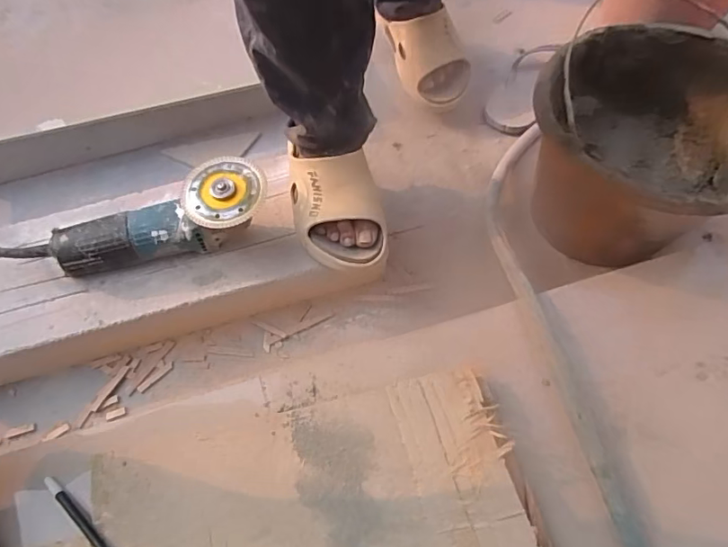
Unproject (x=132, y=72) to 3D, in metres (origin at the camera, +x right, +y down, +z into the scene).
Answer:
(-0.473, -0.403, 1.017)

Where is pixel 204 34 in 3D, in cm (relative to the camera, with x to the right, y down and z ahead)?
(-33.9, -49.3, 107.1)

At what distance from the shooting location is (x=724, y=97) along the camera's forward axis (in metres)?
0.682

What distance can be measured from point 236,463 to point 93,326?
0.260 m

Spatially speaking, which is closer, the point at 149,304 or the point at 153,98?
the point at 149,304

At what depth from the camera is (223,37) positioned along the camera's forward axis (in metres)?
1.084

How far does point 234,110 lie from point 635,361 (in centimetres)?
67.9

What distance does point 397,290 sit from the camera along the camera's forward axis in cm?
70.0

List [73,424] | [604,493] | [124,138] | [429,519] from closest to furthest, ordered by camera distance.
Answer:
[429,519]
[604,493]
[73,424]
[124,138]

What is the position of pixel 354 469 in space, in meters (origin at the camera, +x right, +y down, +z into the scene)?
(-0.011, 0.189, 0.469)

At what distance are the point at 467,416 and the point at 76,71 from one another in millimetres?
963

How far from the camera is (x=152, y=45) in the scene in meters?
1.033

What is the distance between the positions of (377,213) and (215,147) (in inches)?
13.64

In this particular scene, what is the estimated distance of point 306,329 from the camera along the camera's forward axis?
661mm

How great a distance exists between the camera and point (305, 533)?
0.440m

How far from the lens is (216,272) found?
61.7 cm

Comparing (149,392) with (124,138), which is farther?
(124,138)

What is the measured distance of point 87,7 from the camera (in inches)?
38.22

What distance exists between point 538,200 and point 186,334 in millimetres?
506

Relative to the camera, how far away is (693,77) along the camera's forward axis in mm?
699

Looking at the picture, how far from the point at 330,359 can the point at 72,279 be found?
33.8 cm

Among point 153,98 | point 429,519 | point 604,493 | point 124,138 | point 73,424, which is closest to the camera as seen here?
point 429,519
